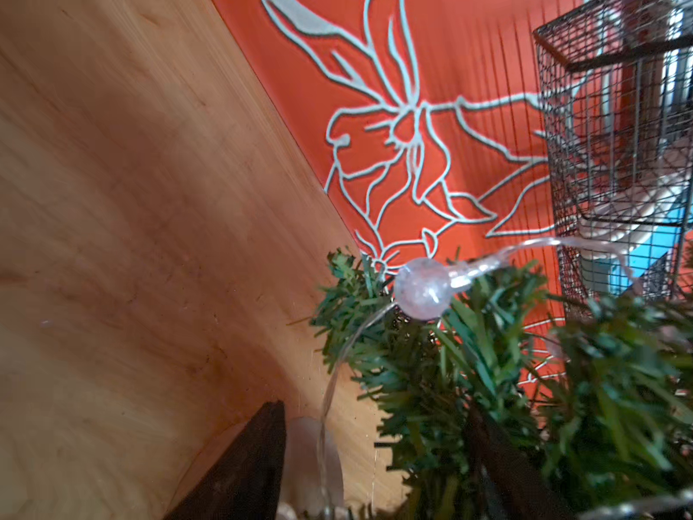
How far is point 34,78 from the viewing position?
0.165m

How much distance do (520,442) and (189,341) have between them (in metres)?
0.195

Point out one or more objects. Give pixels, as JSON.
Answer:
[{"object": "needles", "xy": [586, 382]}, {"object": "bulb", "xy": [420, 287]}]

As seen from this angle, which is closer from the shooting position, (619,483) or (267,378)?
(619,483)

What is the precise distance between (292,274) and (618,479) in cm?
26.8

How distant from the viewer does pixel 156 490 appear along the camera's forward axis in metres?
0.171

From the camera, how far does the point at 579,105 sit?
28.0 cm

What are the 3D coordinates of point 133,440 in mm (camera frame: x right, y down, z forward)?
(-110, 88, 168)

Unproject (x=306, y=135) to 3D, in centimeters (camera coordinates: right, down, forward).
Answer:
(-4.6, -14.1, 35.4)

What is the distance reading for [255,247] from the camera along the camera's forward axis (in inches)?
10.65

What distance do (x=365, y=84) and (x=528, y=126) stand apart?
0.618 ft

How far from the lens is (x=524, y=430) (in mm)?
84

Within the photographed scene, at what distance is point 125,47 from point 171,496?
26.4cm

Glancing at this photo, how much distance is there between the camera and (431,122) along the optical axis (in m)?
0.323

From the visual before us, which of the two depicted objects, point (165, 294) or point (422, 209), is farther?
point (422, 209)

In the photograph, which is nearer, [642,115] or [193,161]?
[193,161]

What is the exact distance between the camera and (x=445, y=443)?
88 millimetres

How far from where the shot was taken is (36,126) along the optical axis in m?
0.162
